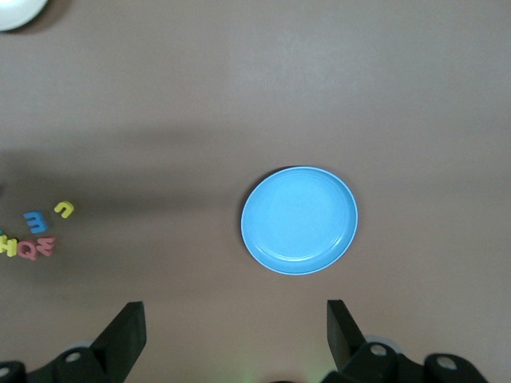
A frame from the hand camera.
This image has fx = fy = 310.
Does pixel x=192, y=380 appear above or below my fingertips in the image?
Below.

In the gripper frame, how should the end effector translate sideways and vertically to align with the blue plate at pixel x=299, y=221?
3.4 in to the right, 1.3 in down.

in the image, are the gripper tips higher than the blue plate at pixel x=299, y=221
No.

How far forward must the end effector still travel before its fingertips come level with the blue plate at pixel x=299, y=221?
14.6 in.

